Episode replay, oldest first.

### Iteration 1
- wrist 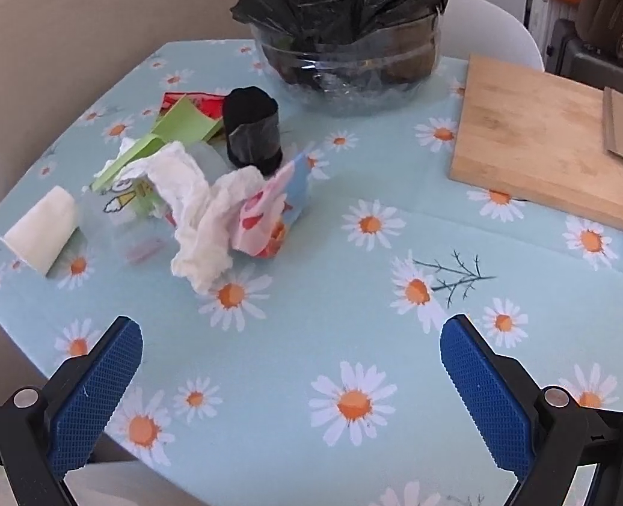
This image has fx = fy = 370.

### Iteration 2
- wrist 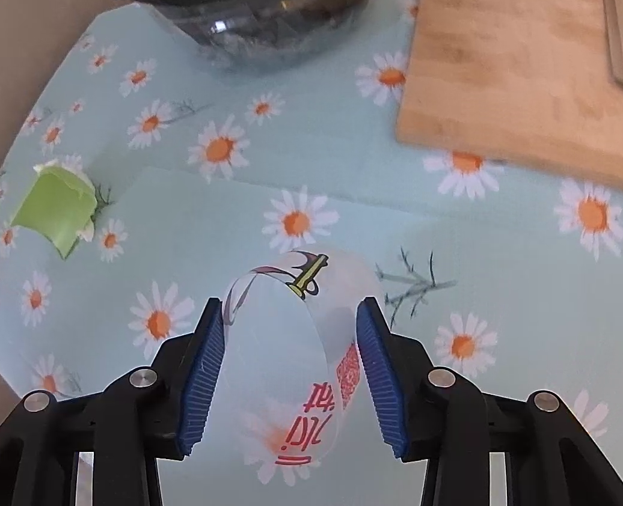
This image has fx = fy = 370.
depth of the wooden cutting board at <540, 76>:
22.9 cm
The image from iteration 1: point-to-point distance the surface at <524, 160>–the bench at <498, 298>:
15.1 cm
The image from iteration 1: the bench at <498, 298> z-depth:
26.8 cm
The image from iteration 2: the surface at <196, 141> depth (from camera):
31.8 cm
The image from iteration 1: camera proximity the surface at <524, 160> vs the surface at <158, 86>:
The surface at <524, 160>
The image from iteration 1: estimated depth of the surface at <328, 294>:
29.2 cm
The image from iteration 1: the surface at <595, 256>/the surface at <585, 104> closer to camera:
The surface at <595, 256>
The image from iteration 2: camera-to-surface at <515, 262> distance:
21.7 cm
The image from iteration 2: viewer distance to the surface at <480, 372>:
20.4 cm
